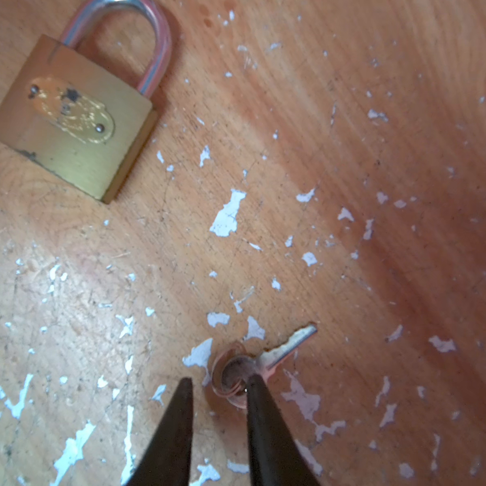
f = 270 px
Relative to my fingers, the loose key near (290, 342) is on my right.
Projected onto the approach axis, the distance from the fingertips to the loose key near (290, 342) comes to 0.019 m.
